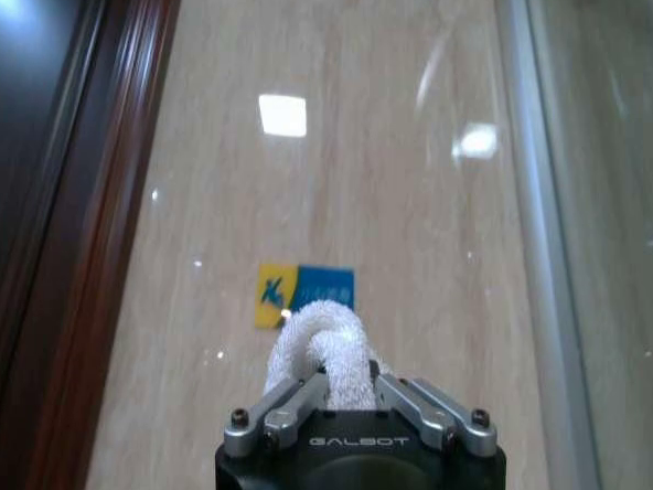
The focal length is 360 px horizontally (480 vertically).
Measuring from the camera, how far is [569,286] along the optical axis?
1.423 feet

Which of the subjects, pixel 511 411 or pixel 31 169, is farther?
pixel 31 169

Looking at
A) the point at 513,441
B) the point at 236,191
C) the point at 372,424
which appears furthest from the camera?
the point at 236,191

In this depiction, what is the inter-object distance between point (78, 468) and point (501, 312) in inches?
19.60

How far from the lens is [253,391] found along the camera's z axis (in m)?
0.422

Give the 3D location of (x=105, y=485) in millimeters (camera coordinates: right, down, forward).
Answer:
(-242, 197, 386)

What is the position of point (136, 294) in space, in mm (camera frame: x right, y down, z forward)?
(-226, 44, 424)

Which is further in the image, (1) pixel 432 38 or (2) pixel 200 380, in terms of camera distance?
(1) pixel 432 38

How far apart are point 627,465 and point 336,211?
391 millimetres

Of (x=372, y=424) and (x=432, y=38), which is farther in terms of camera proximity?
(x=432, y=38)

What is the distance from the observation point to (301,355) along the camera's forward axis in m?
0.192

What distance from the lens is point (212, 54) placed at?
0.530m

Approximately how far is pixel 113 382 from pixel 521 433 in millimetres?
467

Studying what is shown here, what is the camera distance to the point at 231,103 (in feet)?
1.726

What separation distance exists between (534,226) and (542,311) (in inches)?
3.32

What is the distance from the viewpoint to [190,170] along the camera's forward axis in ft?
1.638

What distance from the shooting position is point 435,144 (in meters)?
0.523

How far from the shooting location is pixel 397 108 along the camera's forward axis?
0.533 m

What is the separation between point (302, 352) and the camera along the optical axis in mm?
193

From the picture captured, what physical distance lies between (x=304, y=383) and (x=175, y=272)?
350mm

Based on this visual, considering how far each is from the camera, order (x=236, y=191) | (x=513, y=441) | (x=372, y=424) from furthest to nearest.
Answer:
(x=236, y=191) > (x=513, y=441) > (x=372, y=424)

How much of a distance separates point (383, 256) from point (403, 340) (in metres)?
0.086

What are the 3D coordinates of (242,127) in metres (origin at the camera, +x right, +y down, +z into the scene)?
(-0.122, -0.127, 0.520)
